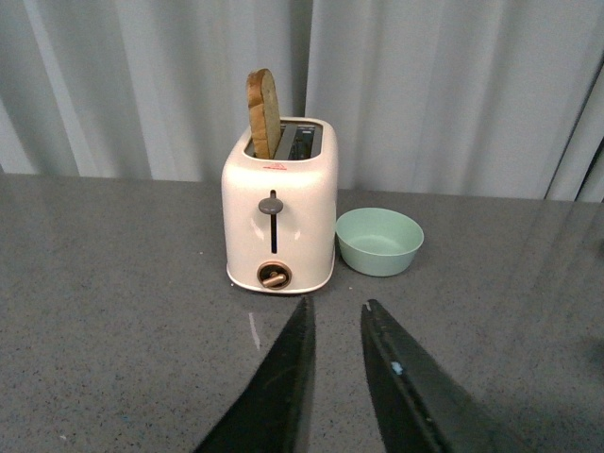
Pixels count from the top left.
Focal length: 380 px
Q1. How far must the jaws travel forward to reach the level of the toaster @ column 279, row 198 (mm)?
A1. 267 mm.

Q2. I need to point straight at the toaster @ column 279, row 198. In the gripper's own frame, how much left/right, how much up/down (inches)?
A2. Move 1.2 in left and 3.6 in down.

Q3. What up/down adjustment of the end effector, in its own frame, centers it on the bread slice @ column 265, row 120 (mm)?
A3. Move the gripper 36 mm down.

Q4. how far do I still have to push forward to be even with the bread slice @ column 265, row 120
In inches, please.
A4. 14.2 in from the fingertips.

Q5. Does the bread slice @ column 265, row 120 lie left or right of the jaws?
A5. Going by the photo, left.

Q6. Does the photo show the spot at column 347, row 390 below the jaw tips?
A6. Yes.

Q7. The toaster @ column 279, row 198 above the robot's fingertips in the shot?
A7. Yes.

